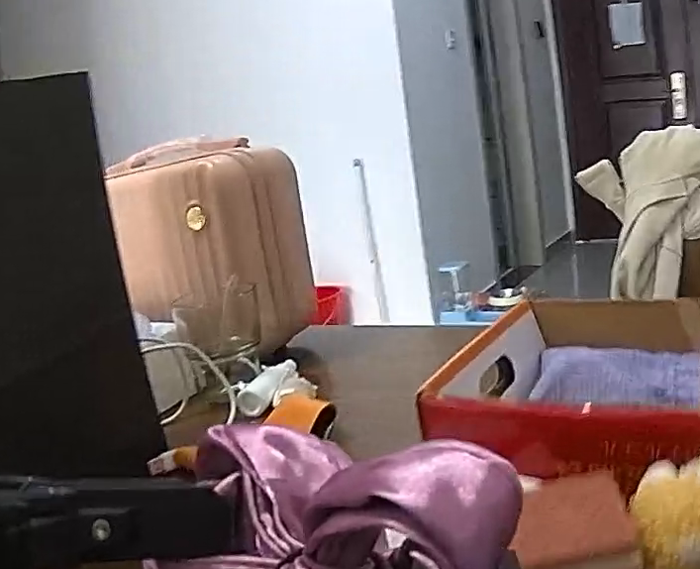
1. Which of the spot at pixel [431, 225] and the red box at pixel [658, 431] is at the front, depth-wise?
the red box at pixel [658, 431]
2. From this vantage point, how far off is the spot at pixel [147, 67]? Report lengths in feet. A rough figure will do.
around 12 feet
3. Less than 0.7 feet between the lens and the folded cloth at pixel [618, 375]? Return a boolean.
false
